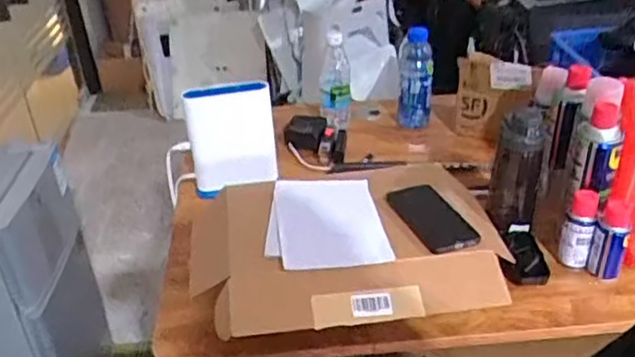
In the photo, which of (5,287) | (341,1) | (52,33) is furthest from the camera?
(52,33)

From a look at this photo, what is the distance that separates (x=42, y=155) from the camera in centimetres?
127.0

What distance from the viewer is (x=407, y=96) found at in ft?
4.168

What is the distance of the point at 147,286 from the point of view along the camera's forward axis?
1.962m

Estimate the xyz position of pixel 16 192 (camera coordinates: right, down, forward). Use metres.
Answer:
(-0.552, 0.026, 1.186)

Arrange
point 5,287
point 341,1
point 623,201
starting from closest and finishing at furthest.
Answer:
1. point 623,201
2. point 5,287
3. point 341,1

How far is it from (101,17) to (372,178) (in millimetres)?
1875

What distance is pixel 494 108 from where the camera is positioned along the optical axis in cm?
121.9

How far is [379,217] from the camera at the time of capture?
38.30 inches

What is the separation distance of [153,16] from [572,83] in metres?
1.660

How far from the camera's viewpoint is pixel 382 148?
4.038 feet

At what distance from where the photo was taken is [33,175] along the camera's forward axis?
1227 mm

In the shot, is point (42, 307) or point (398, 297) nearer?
point (398, 297)

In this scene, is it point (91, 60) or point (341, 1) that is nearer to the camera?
point (341, 1)

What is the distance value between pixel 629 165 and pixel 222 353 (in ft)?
2.107

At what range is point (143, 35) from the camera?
2.335m

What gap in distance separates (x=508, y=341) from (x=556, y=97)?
405 millimetres

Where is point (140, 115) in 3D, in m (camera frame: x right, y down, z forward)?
(-0.674, -0.238, 2.458)

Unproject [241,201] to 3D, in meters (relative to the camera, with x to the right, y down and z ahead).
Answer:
(-0.121, 0.037, 1.033)

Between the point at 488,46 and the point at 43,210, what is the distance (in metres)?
1.667

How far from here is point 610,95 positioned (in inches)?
37.77

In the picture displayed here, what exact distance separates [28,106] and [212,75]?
2.187 ft

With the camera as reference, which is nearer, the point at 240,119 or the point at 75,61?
the point at 240,119
